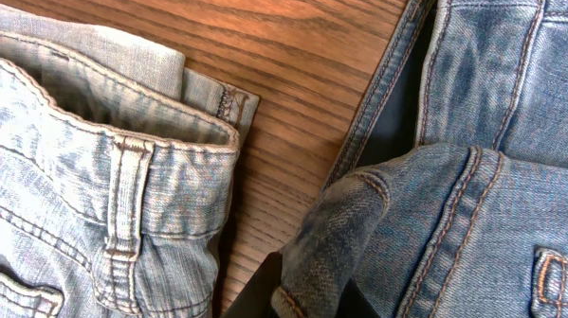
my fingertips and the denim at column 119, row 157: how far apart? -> It's 7.2 cm.
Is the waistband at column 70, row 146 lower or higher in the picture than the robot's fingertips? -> The waistband at column 70, row 146 is higher in the picture.
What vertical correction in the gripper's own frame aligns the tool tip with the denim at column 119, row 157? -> It's 2.7 cm up in the gripper's frame.
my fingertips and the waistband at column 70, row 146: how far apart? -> It's 9.0 cm.
